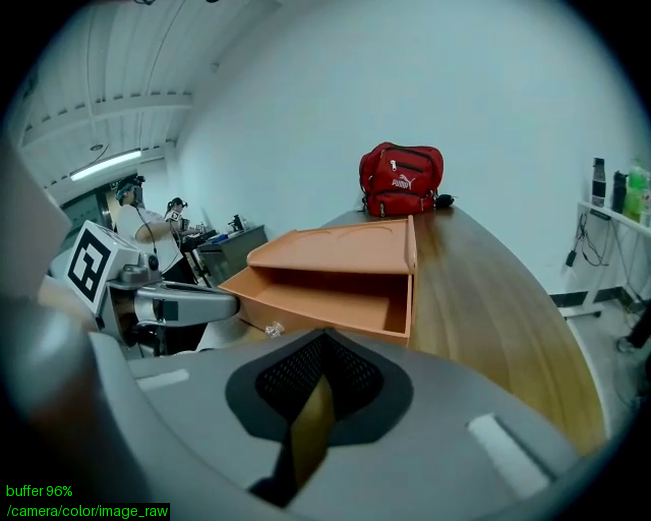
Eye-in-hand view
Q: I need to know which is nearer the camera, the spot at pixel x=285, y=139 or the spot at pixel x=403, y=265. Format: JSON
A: {"estimate": "spot at pixel x=403, y=265"}
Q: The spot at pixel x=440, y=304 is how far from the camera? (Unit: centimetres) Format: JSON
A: {"estimate_cm": 15.1}
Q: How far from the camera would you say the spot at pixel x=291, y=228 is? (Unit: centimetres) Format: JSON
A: {"estimate_cm": 124.1}
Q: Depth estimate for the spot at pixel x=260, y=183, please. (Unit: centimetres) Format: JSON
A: {"estimate_cm": 118.4}
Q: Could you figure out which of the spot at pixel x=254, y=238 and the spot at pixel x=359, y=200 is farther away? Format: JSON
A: {"estimate": "spot at pixel x=254, y=238"}
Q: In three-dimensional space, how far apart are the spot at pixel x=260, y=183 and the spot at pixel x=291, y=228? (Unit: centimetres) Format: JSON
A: {"estimate_cm": 47.9}
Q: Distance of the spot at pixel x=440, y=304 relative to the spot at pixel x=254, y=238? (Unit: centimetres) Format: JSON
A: {"estimate_cm": 145.4}
